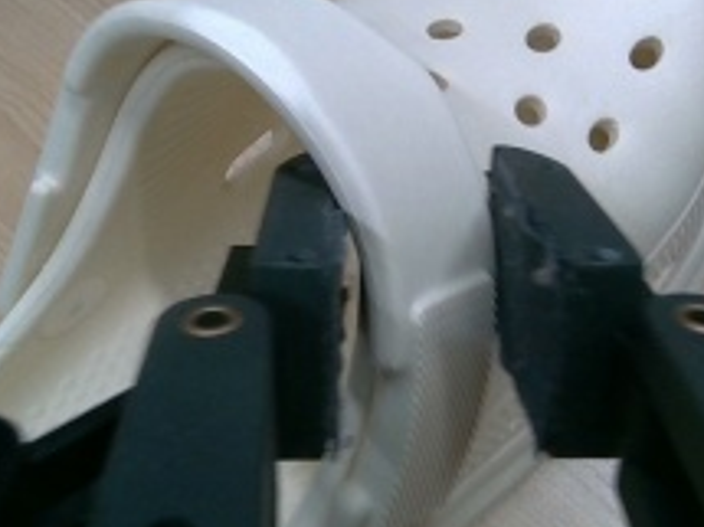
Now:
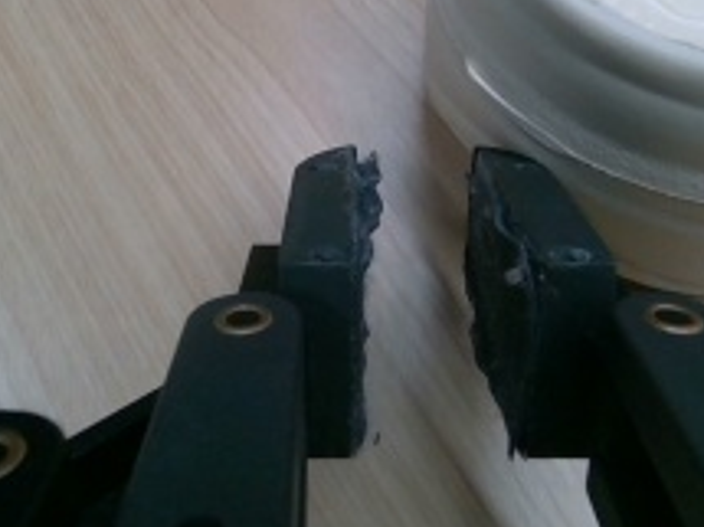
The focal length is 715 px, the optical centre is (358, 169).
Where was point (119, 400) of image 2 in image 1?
out of view
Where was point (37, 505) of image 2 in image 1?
on the gripper
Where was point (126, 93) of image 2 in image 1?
out of view
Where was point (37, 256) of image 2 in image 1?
out of view
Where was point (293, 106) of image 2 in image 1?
hidden
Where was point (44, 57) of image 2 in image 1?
out of view
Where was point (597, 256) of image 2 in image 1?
on the gripper
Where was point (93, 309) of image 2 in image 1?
out of view
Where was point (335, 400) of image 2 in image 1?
on the gripper
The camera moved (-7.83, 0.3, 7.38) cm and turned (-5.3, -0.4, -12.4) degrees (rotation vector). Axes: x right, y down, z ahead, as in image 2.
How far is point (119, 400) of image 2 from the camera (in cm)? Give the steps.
In image 1: out of view, so can't triangulate
Depth ≈ 11.3 cm
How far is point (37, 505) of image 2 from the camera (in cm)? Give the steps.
In image 1: it moves with the camera, so can't triangulate
Depth ≈ 5.3 cm
